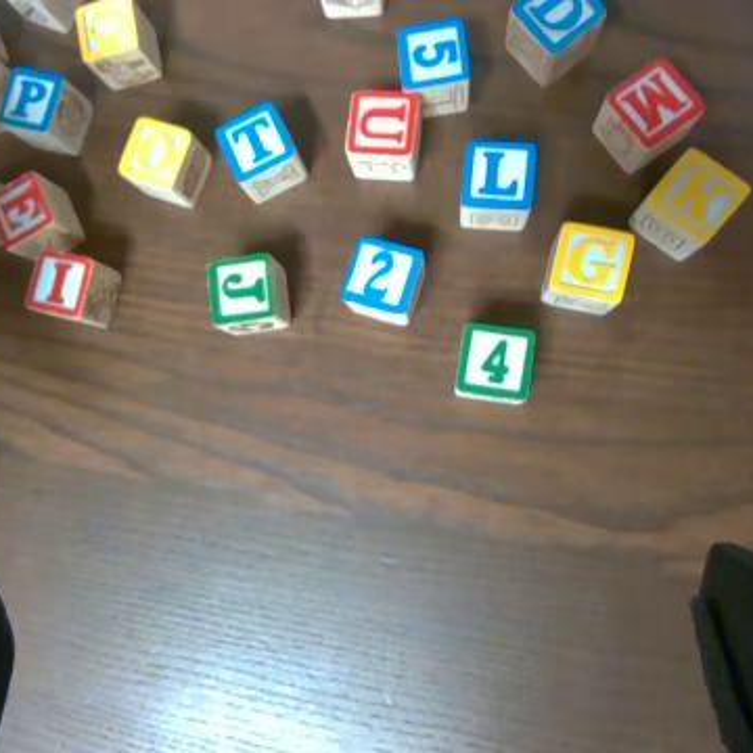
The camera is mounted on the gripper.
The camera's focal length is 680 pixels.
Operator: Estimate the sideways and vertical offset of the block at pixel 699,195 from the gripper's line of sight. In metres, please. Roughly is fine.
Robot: 0.15 to the right, 0.02 up
